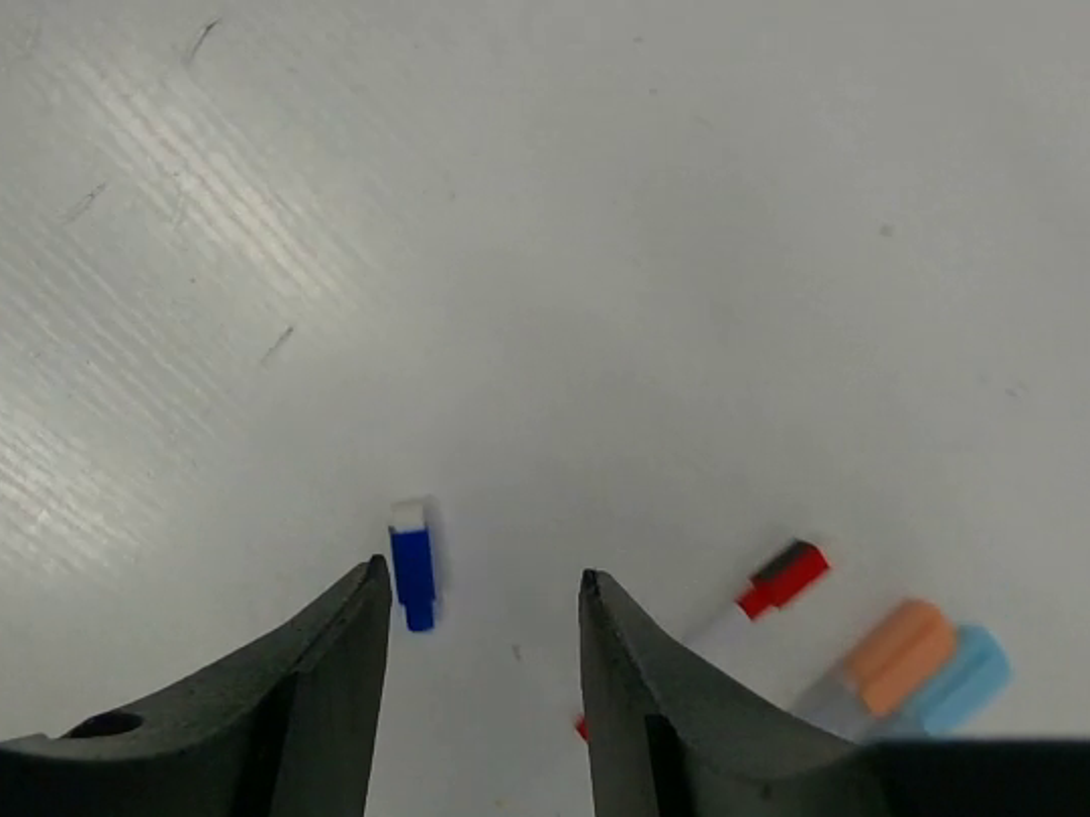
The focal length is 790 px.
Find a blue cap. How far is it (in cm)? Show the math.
Position in the image: (975, 676)
Edge pixels: (940, 670), (986, 703)
Size in the image = sqrt((986 - 940)**2 + (703 - 670)**2) = 57 px
Actual size ~ 2.2 cm
Depth = focal length * actual size / size in the image = 790 * 2.2 / 57 = 30.5 cm
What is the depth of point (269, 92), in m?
0.23
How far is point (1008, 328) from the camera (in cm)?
29.1
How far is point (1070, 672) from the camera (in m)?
0.32
